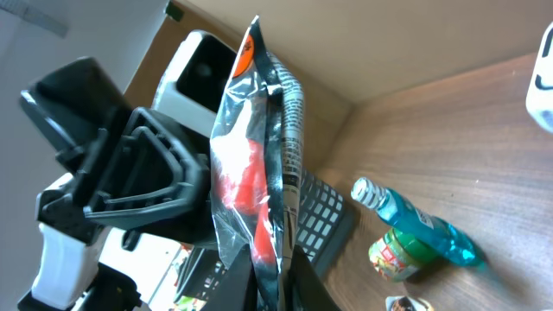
Where along the depth axis is the blue liquid bottle at column 381, row 199, counting from the camera? Answer in mm. Digits only.
Answer: 350
Compute the real length of the blue liquid bottle at column 381, row 199. Answer in mm. Digits only.
Answer: 183
